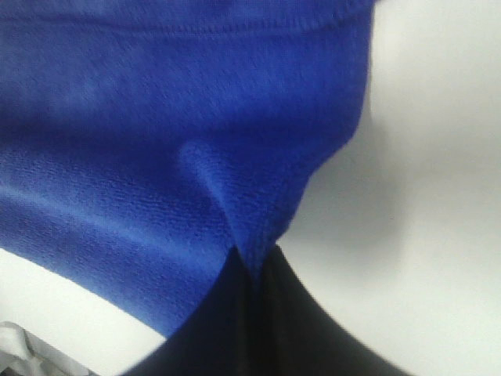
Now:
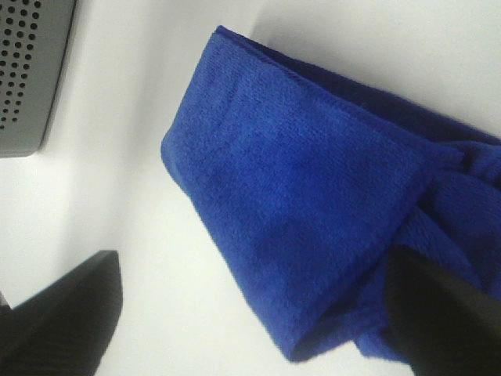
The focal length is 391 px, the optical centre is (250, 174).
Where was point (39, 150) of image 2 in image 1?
out of view
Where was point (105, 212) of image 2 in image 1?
out of view
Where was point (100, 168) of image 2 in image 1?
out of view
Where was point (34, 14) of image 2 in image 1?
out of view
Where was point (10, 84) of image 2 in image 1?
out of view
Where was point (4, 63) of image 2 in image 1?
out of view
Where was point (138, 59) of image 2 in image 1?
out of view
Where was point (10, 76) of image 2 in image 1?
out of view
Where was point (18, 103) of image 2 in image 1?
out of view
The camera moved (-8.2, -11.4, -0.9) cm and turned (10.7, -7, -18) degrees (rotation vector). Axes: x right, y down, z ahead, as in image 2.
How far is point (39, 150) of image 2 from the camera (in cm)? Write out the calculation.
Match in image 1: out of view, so can't triangulate
Estimated depth ≈ 41.7 cm
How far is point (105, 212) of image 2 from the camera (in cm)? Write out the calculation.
Match in image 1: out of view, so can't triangulate
Estimated depth ≈ 33.8 cm
